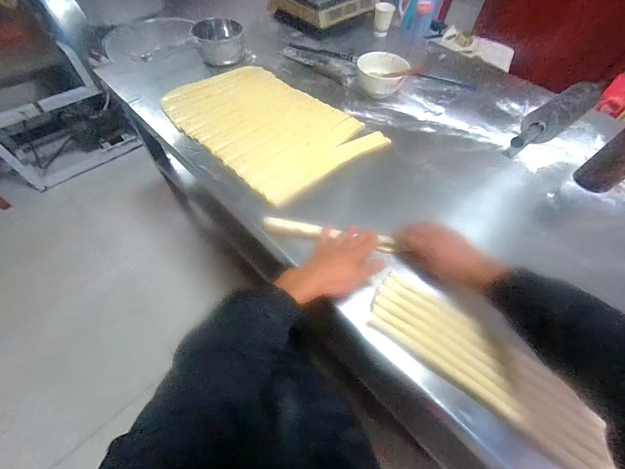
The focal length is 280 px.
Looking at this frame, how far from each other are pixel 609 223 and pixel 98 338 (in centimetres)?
184.1

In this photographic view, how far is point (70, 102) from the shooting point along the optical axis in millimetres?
1557

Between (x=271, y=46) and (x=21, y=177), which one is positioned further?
(x=21, y=177)

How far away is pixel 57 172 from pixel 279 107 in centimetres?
181.7

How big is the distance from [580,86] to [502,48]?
3.006 ft

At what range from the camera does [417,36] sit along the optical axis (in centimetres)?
149.3

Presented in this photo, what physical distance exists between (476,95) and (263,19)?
86.1 cm

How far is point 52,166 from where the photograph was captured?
1727 millimetres

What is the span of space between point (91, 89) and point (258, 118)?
1.426m

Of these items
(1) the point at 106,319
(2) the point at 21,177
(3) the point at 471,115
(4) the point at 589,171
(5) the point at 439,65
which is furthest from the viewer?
(2) the point at 21,177

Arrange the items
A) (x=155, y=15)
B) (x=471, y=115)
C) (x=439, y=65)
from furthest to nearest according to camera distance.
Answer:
1. (x=155, y=15)
2. (x=439, y=65)
3. (x=471, y=115)

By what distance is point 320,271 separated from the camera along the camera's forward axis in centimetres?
41.8

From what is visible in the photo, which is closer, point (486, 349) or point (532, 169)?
point (486, 349)

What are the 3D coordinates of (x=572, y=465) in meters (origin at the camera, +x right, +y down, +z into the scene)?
(0.325, 0.289, 0.345)

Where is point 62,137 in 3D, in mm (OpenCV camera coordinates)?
(-1513, -585, 1670)

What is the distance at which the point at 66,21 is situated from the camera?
1.224 meters

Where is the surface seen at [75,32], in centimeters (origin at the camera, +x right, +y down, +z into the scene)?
(-109.7, -93.4, 127.8)

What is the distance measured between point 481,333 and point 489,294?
7.0 cm

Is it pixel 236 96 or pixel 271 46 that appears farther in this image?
pixel 271 46

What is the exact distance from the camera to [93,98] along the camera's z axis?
1601 millimetres

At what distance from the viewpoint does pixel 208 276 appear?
1.182 m

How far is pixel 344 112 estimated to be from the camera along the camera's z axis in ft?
2.571

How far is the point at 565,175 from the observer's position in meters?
0.686
